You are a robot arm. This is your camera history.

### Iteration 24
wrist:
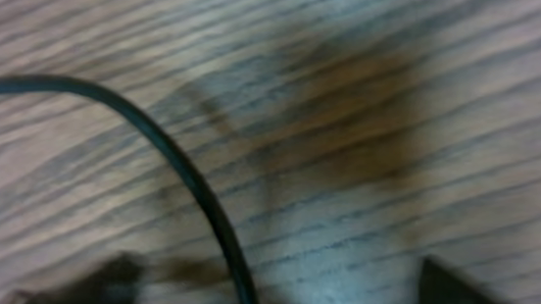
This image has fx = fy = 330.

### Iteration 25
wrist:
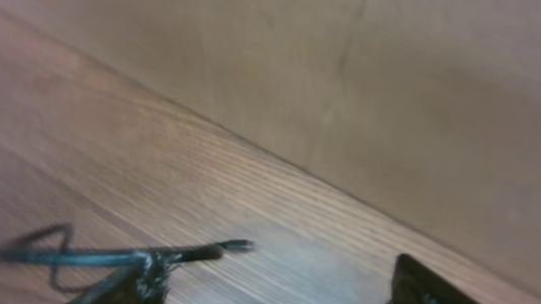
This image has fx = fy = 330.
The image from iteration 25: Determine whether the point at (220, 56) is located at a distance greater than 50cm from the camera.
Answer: nope
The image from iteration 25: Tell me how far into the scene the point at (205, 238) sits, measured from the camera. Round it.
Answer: It's 38cm away.
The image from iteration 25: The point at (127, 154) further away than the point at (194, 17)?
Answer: yep
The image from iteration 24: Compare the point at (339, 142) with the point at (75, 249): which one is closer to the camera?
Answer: The point at (339, 142).
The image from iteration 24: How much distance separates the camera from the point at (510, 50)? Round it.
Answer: Around 9cm.
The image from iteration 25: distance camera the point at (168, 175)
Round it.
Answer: I'd say 42cm.
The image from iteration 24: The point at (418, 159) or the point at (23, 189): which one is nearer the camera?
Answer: That's the point at (418, 159).
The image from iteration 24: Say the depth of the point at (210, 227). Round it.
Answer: Roughly 12cm.
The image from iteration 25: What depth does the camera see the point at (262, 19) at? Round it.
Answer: It's roughly 27cm from the lens.
